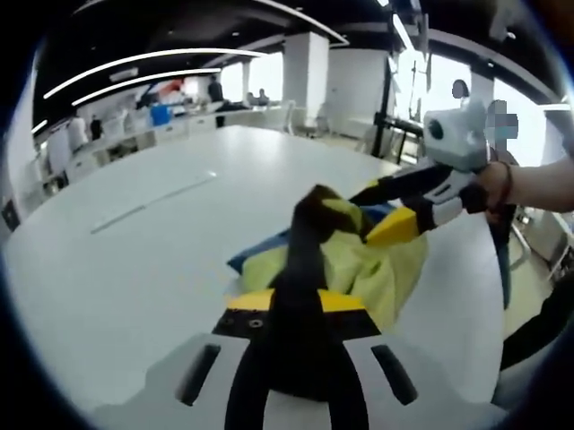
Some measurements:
the point at column 342, row 106 camera range: 412.3 cm.
the point at column 222, row 225 to the point at column 201, row 158 dist: 33.8 cm.
greater camera distance (the point at column 445, row 267, the point at column 314, row 272): The point at column 445, row 267.
the point at column 369, row 253 distance from the point at column 342, row 106: 489.6 cm.
3D distance between the point at column 175, row 339 and the point at column 314, row 272: 13.1 cm.
depth at the point at column 369, row 253: 15.5 cm.
distance from camera to the point at column 222, row 225: 24.2 cm.
distance camera to the point at column 175, row 339: 10.7 cm.
